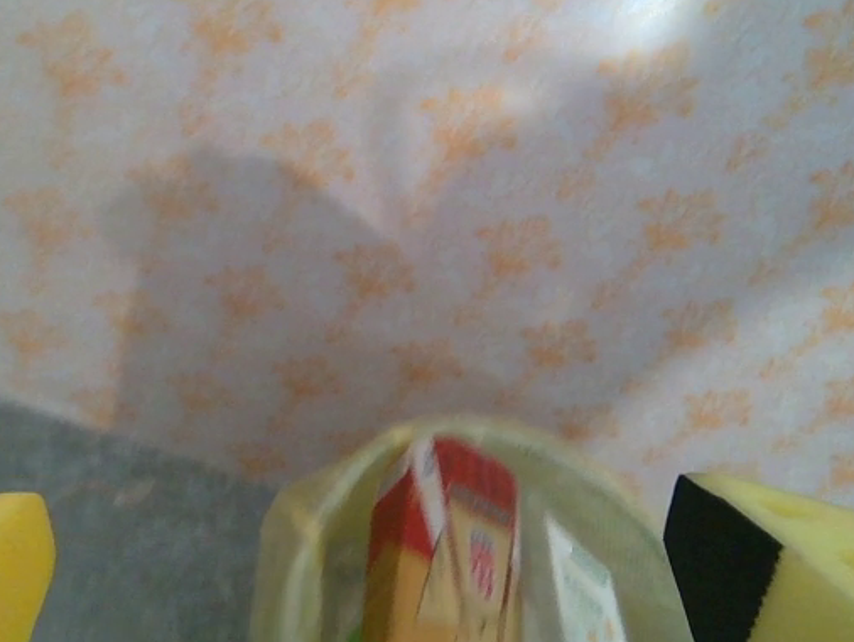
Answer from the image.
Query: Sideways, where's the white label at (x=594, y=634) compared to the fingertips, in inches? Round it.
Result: 5 inches right
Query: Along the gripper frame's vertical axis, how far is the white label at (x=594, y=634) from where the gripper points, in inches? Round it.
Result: 9 inches down
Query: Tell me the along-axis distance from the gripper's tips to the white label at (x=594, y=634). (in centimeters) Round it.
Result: 15 centimeters
